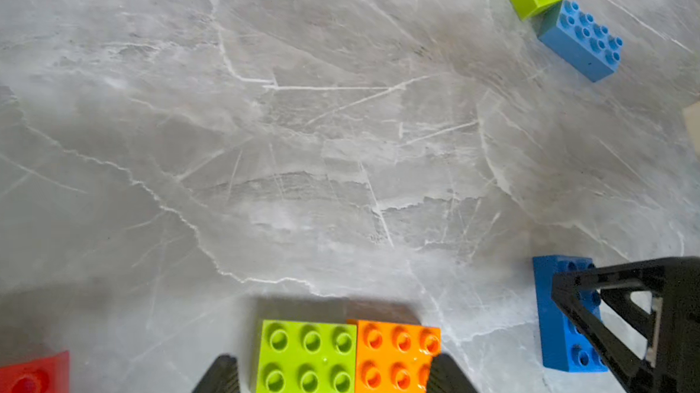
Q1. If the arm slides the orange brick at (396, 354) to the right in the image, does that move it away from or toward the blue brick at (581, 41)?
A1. toward

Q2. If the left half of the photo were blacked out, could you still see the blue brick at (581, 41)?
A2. yes

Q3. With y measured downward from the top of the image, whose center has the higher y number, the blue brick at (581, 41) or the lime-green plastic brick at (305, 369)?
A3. the lime-green plastic brick

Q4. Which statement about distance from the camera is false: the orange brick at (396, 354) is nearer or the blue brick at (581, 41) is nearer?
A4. the blue brick is nearer

